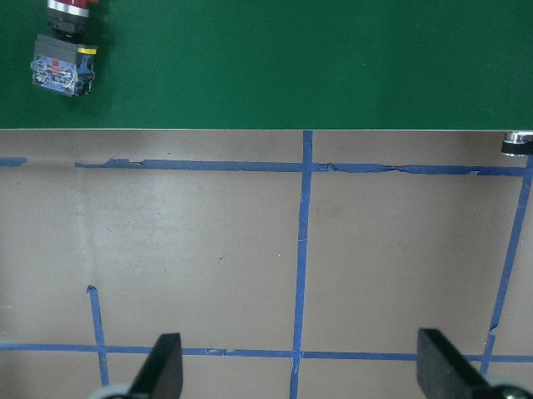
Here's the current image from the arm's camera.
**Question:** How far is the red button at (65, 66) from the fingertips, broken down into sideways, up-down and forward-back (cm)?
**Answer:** To get to the red button at (65, 66): 17.1 centimetres to the left, 14.5 centimetres up and 15.8 centimetres forward.

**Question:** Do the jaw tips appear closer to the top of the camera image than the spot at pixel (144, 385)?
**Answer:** Yes.

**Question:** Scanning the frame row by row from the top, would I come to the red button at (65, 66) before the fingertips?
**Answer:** Yes.

